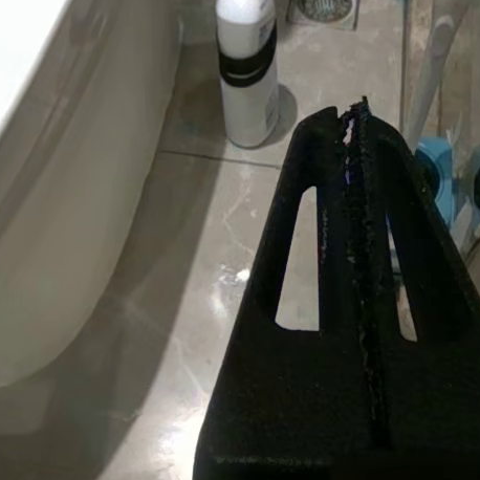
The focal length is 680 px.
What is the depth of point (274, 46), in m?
0.746
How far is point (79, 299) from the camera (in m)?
0.716
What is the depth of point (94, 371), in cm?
72.1
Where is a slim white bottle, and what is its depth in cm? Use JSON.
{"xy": [245, 4], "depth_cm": 67.2}
